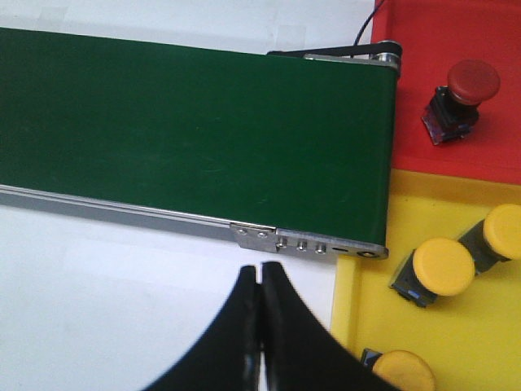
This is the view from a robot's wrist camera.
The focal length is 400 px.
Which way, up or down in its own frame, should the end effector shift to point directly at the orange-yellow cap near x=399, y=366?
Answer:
You'd move down.
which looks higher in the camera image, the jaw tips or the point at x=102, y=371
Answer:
In the camera image, the jaw tips appear higher than the point at x=102, y=371.
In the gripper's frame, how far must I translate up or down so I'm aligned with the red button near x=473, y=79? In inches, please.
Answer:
In the end effector's frame, the vertical correction needed to align with the red button near x=473, y=79 is 1.5 inches up.
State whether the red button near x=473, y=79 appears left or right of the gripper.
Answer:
For the red button near x=473, y=79, it's right.
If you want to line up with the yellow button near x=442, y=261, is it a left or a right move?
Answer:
Right, judging by the image.
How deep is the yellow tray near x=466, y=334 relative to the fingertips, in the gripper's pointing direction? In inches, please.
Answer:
Around 6.2 inches to go.
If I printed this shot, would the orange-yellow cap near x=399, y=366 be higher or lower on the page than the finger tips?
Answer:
In the shot, the orange-yellow cap near x=399, y=366 appears lower than the finger tips.
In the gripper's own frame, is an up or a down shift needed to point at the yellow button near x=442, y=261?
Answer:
Shift down.
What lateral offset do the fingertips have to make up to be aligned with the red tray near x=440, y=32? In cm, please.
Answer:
Maybe 18.6 centimetres to the right.
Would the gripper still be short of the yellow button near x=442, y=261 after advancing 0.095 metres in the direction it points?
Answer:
yes
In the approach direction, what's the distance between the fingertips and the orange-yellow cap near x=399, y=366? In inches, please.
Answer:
About 3.7 inches along the axis.
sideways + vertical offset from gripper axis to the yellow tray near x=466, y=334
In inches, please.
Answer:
Go 6.2 inches to the right and 5.8 inches down.
